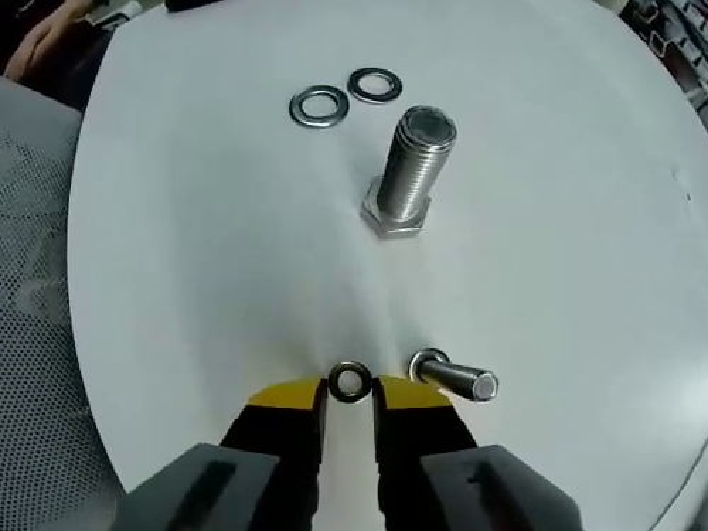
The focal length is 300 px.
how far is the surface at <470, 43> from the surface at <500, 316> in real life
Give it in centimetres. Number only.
22.5
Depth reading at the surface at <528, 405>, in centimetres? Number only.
12.1
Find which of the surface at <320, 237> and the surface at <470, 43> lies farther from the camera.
surface at <470, 43>
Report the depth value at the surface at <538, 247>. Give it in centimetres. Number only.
14.3
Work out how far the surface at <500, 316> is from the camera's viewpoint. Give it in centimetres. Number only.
13.2
